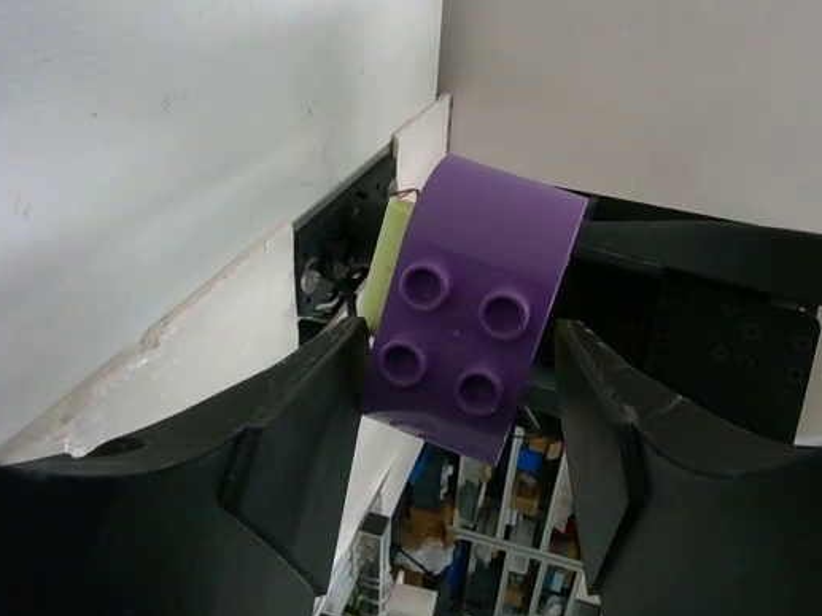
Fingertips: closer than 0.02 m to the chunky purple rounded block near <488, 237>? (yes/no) no
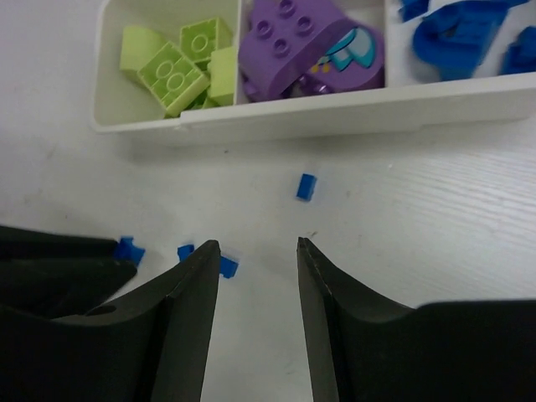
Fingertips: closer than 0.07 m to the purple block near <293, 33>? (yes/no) no
